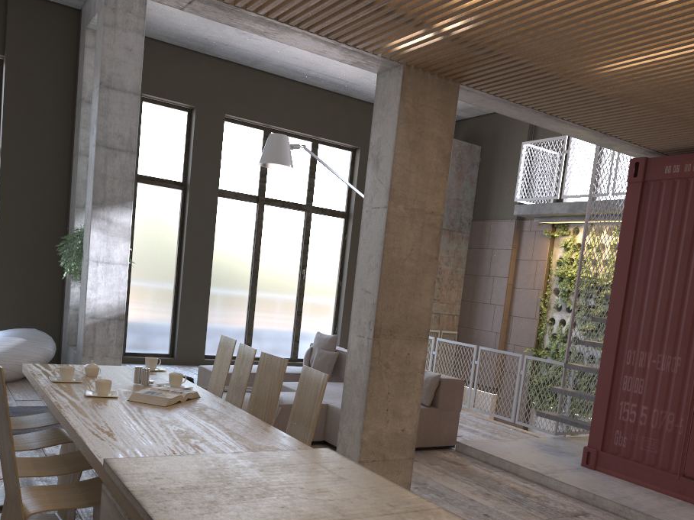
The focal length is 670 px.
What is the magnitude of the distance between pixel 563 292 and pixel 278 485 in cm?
962

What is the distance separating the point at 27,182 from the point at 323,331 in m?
5.72

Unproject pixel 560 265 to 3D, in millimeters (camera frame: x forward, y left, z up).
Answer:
(11423, -3623, -93)

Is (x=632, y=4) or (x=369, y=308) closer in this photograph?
(x=632, y=4)

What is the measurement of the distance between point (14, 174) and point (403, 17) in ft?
24.8

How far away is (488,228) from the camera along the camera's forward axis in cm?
1258

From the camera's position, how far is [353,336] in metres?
5.11

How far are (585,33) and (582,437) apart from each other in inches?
220

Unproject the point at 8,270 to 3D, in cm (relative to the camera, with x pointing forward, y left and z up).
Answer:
(976, 483, -17)

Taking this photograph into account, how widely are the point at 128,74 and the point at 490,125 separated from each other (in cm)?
672

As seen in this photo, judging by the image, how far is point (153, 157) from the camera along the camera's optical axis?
11346 mm

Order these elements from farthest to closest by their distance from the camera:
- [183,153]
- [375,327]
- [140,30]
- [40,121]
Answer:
1. [183,153]
2. [40,121]
3. [140,30]
4. [375,327]

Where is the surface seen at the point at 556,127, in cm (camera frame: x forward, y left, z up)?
(610, -185, 115)

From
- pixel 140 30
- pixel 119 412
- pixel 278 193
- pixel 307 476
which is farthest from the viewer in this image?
pixel 278 193

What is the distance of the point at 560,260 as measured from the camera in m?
11.3

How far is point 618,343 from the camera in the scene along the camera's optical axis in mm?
6507

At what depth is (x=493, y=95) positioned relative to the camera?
17.8 ft

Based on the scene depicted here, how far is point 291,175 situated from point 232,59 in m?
2.16

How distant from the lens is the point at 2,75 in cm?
1000

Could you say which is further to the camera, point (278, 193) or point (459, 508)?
point (278, 193)

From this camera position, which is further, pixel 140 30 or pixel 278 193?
pixel 278 193

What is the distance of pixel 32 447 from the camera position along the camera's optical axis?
384cm

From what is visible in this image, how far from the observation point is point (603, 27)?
3979 millimetres
